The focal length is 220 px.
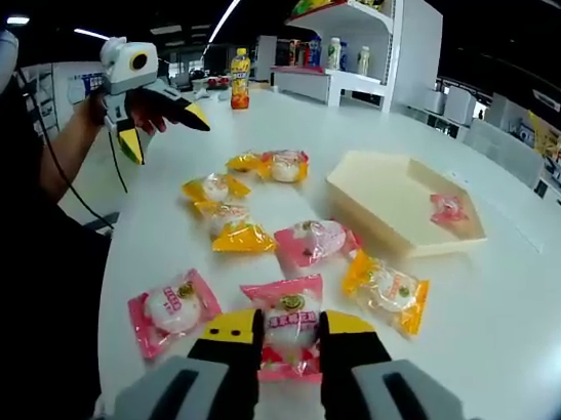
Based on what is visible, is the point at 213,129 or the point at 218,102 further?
the point at 218,102

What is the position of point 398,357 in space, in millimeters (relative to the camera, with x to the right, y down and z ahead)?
(77, 98, 103)

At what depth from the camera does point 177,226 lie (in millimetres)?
199

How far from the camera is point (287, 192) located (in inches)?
10.23

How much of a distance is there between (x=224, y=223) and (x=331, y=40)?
1.040 metres

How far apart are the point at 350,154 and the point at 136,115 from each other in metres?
0.329

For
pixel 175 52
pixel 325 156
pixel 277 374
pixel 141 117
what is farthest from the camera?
pixel 175 52

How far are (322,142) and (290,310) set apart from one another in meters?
0.379

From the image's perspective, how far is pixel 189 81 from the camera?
4414mm

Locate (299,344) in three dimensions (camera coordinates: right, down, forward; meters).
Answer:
(0.009, 0.065, 0.089)

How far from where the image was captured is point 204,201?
210 millimetres

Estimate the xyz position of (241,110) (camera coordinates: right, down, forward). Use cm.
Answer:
(-13.4, -33.7, 66.8)

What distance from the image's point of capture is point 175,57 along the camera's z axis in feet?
13.589

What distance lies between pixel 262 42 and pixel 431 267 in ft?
22.624

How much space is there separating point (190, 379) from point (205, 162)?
317 millimetres

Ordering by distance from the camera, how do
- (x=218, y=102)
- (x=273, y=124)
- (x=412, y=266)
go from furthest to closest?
1. (x=218, y=102)
2. (x=273, y=124)
3. (x=412, y=266)

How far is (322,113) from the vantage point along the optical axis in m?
0.693

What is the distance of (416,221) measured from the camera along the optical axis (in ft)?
0.704

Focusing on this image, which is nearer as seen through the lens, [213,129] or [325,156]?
[325,156]

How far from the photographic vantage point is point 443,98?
1.722 m

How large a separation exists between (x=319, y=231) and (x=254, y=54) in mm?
6793

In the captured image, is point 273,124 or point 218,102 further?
point 218,102

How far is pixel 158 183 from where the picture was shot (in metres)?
0.265
